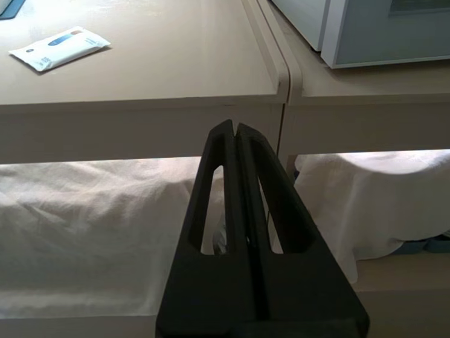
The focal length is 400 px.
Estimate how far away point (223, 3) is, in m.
0.76
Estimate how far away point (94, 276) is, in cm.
83.3
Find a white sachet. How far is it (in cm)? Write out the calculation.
Location: (60, 47)
Opposite edges: (23, 63), (97, 35)
Size in pixels = √((97 - 23)² + (63 - 35)²) = 79 px
Actual size ≈ 12.1 cm
Distance from the camera = focal length · actual size / size in pixels = 400 · 12.1 / 79 = 61.3 cm
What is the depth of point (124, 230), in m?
0.79
